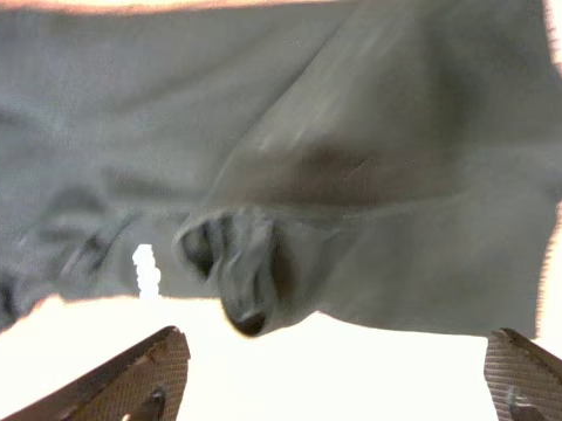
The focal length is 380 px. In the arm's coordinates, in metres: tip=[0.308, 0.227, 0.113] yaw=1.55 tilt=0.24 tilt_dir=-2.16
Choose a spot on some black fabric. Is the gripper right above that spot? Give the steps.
Black fabric: at (171, 146)
Spot straight below the gripper: (382, 208)
Gap right in the picture ≈ -0.122 m
Gap up in the picture ≈ 0.031 m
Picture right, in the arm's axes = (cos(yaw), sin(yaw)) = (cos(1.55), sin(1.55)) = (0.021, 1.000)
Picture up, in the arm's axes = (-sin(yaw), cos(yaw)) = (-1.000, 0.021)
Move = gap right × picture right + gap up × picture up = -0.122 × (0.021, 1.000) + 0.031 × (-1.000, 0.021) = (-0.034, -0.121) m
Goal = tip + move = (0.308, 0.227) + (-0.034, -0.121) = (0.274, 0.106) m
Length of the move = √((-0.034)² + (-0.121)²) = 0.126 m
Lined up (within 0.02 m)? 0.126 ≥ 0.02, so no
